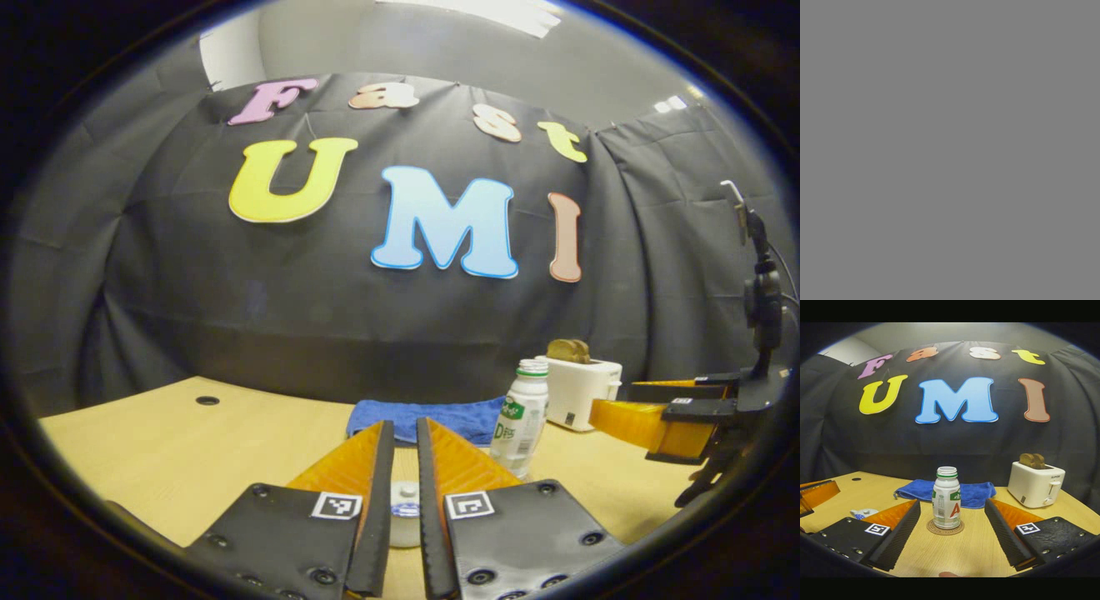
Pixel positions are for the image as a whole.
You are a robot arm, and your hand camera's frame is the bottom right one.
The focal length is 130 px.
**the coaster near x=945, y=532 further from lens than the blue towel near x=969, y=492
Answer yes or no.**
no

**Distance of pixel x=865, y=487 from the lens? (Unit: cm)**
about 42.5 cm

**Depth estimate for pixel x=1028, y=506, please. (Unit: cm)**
about 30.3 cm

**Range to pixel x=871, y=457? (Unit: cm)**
about 64.9 cm

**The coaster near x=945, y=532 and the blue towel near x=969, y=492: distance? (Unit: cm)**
about 22.8 cm

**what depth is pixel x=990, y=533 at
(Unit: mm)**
about 214 mm

